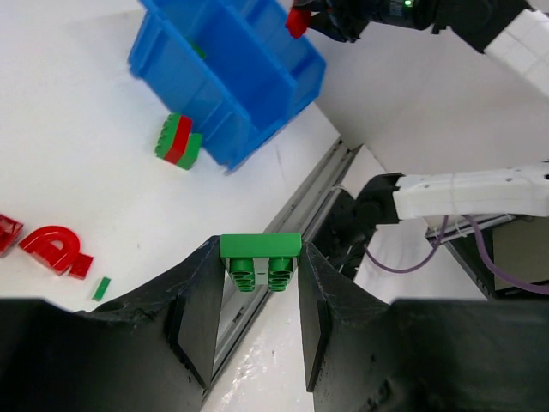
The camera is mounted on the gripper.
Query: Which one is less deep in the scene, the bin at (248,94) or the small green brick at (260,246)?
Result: small green brick
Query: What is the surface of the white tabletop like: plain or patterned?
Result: The white tabletop is plain, with no printed pattern.
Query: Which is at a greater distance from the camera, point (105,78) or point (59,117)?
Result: point (105,78)
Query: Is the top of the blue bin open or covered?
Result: The top of the blue bin is open.
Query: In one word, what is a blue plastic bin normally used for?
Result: Storage
